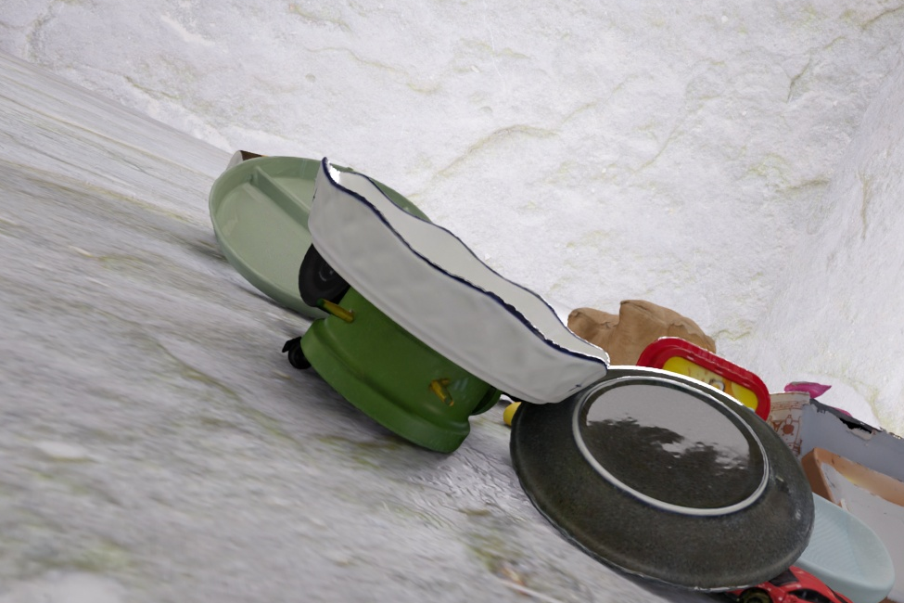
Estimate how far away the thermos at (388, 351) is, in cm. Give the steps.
Edges: (303, 259), (492, 406)
True size across the line of sight ≈ 19.0 cm
Apparent size = √((492 - 303)² + (406 - 259)²) = 239 px
Focal length ≈ 850 px
Depth = focal length · true size / apparent size = 850 · 19.0 / 239 = 67.6 cm
